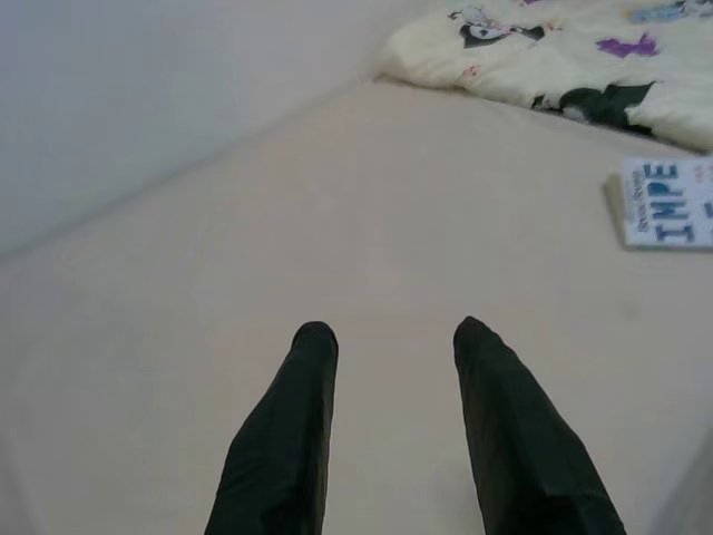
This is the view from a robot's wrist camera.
[INFO] estimated depth of the spot at (411, 22) (centimeters): 100
[INFO] viewer distance to the spot at (490, 330) (centimeters): 10
[INFO] depth order the spot at (12, 451) vs the spot at (287, 77) - farther: spot at (287, 77)
[INFO] the spot at (574, 284) camera depth (centimeters): 52
[INFO] direct distance the spot at (12, 451)–the spot at (490, 330) (centimeters): 59
[INFO] additional distance the spot at (653, 42) beyond the spot at (481, 352) (centimeters): 76
[INFO] distance from the spot at (574, 284) to the spot at (411, 22) (centimeters): 75
